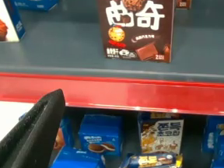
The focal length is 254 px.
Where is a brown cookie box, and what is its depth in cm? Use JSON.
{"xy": [137, 12], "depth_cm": 29.3}
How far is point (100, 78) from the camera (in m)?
0.320
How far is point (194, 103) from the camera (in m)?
0.319
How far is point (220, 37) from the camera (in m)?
0.377
